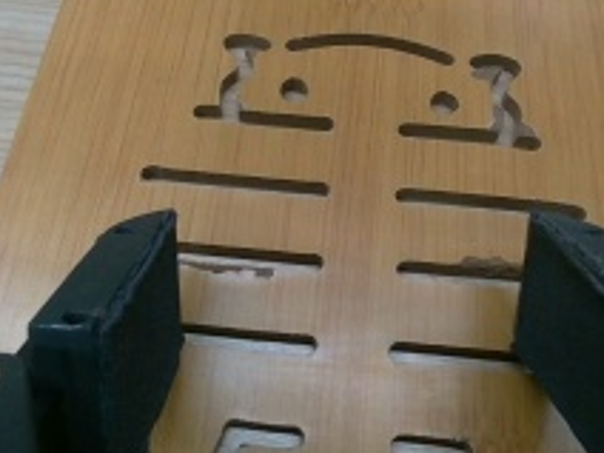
Q: How much distance separates the camera from pixel (98, 408)?
A: Its depth is about 2.5 inches.
Q: What is the depth value of pixel (95, 212)?
A: It's roughly 4.6 inches from the lens.
Q: What's the distance to pixel (579, 89) from the camera position?
A: Estimated at 5.2 inches.
Q: Compared with pixel (457, 383), is pixel (141, 266) closer to the camera?
A: yes
Q: What's the depth to pixel (123, 47)?
A: Roughly 5.2 inches from the viewpoint.
Q: is the camera less than 2 inches away from pixel (289, 420)
A: no
